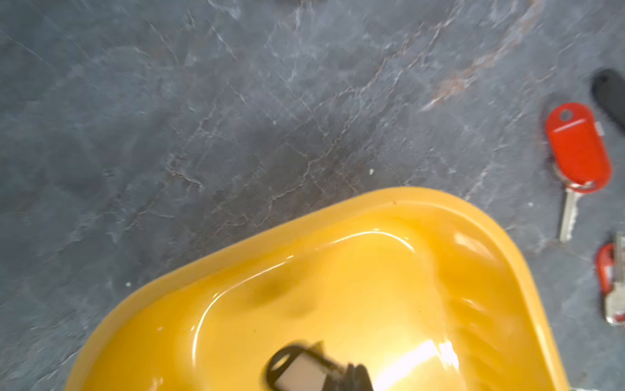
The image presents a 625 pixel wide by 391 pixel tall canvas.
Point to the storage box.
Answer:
[384,204]

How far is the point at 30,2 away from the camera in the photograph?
166 mm

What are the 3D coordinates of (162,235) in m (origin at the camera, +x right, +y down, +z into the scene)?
(-0.075, 0.019, 0.164)

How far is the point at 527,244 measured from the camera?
0.166 meters

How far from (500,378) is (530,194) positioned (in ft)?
0.319

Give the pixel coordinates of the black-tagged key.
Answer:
[297, 376]

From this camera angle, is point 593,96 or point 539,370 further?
point 593,96

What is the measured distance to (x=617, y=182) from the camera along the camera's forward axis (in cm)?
16.8

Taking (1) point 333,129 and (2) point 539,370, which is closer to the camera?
(2) point 539,370

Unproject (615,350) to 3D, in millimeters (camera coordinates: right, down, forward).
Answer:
(187, 90, 165)

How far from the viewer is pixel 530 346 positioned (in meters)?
0.109

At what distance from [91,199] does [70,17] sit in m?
0.084

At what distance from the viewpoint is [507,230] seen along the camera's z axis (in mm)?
166

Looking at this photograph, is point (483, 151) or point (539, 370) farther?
point (483, 151)

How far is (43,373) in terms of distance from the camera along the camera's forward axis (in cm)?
16.2

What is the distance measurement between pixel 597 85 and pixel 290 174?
0.189 metres

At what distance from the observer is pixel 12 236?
0.164 meters

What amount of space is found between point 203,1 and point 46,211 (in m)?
0.125

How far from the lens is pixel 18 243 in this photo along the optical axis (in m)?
0.163
